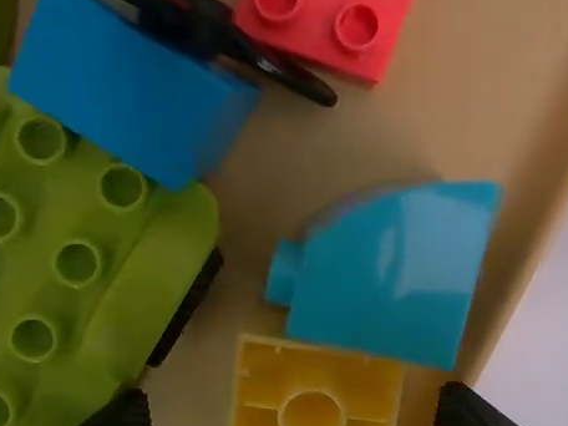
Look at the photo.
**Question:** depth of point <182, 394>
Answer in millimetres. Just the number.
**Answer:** 118

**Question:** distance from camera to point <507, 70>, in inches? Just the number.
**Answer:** 4.2

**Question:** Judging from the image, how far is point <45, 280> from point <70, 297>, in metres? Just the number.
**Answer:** 0.005

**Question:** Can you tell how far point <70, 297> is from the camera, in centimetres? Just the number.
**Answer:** 9.0

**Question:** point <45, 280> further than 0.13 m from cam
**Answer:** nope

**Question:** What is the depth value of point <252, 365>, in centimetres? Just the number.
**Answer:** 9.6

